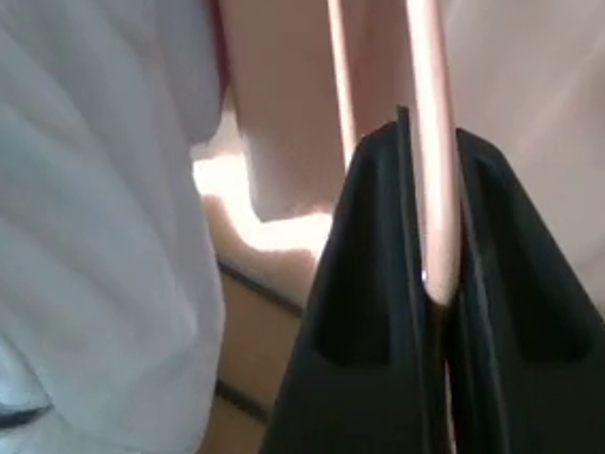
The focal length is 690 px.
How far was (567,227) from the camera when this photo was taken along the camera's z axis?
0.713 m

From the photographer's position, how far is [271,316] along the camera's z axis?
1111 millimetres

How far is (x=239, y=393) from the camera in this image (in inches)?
42.44

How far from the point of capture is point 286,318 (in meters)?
1.111

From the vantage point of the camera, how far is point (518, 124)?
605mm

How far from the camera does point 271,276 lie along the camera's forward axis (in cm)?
112.8

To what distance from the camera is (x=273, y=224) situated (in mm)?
1143

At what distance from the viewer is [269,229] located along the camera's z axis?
114.3 centimetres
